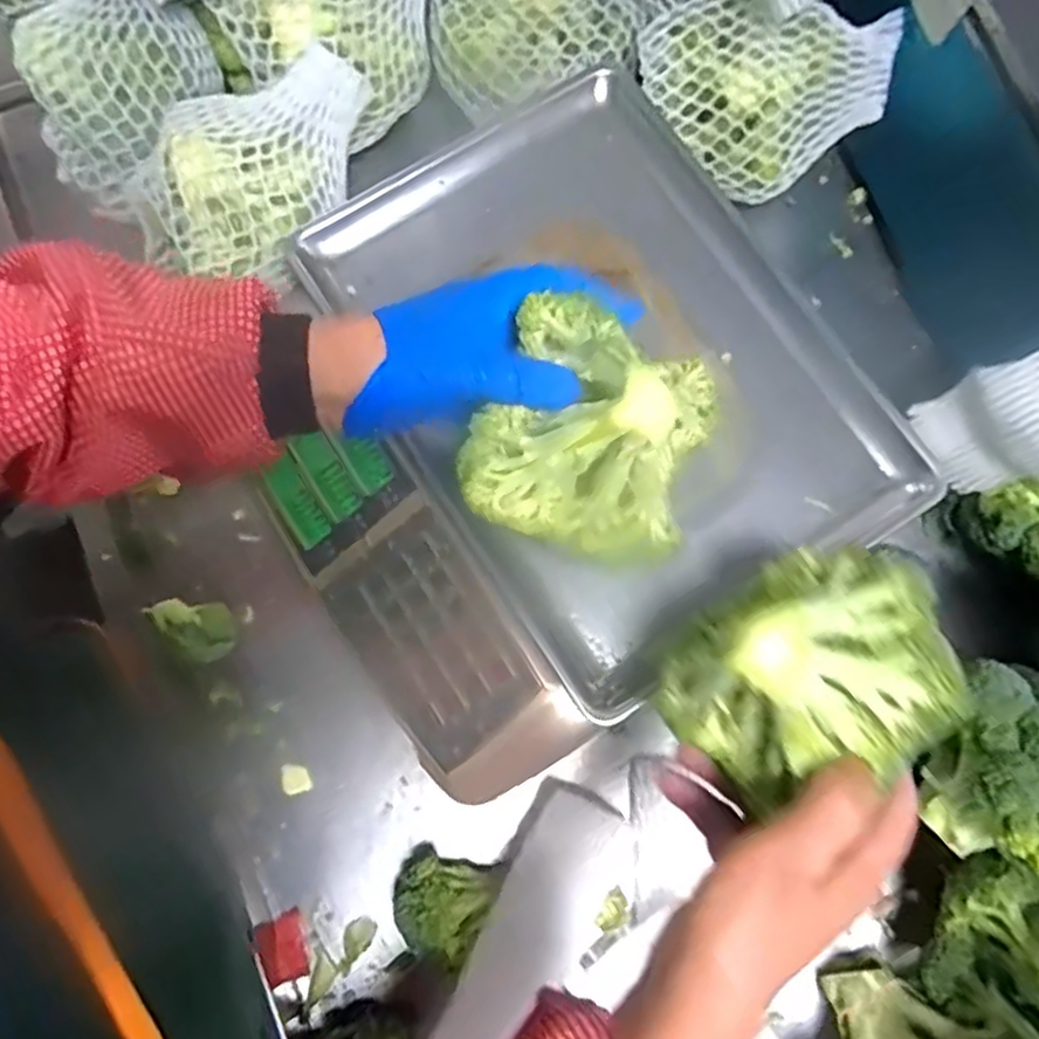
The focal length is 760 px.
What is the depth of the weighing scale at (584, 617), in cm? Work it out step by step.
Edges: (330, 613), (805, 299)
Actual size: about 35.6 cm
Apparent size = sqrt((805 - 330)^2 + (613 - 299)^2) = 569 px
Distance from the camera = focal length * actual size / apparent size = 760 * 35.6 / 569 = 47.6 cm
